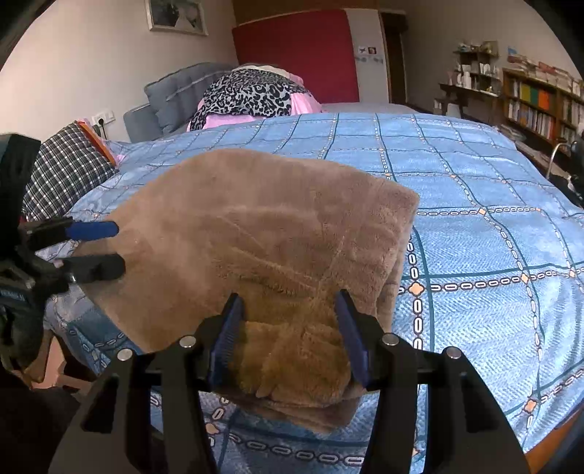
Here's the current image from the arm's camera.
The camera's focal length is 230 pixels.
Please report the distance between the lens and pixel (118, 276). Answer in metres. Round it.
0.12 m
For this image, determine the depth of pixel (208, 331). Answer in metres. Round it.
0.08 m
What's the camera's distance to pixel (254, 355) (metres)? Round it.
0.09 m
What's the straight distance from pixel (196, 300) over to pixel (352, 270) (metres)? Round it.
0.09 m
